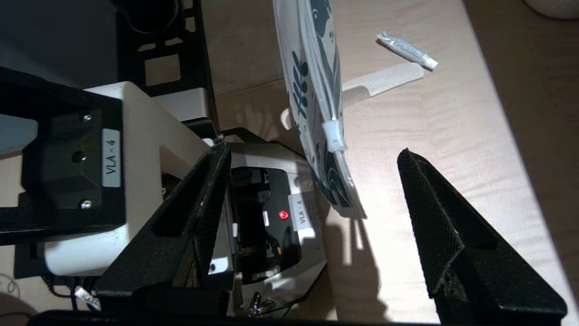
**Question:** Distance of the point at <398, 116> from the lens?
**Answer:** approximately 31.4cm

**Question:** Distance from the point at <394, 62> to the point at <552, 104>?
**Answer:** approximately 16.6cm

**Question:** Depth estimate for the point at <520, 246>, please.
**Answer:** approximately 26.9cm

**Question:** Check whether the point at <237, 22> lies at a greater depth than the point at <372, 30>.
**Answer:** yes

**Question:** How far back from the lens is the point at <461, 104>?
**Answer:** approximately 30.8cm

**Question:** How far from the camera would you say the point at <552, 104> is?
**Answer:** approximately 29.6cm

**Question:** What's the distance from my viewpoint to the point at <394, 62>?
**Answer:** approximately 32.8cm

